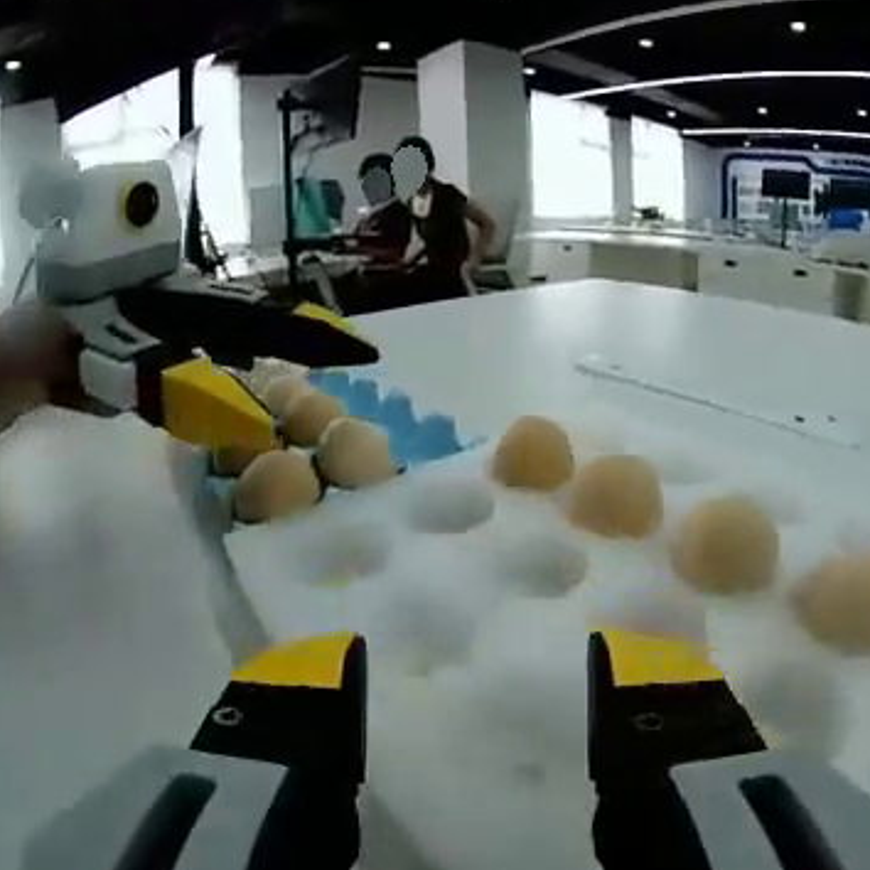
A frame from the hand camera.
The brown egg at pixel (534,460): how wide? Approximately 37 millimeters
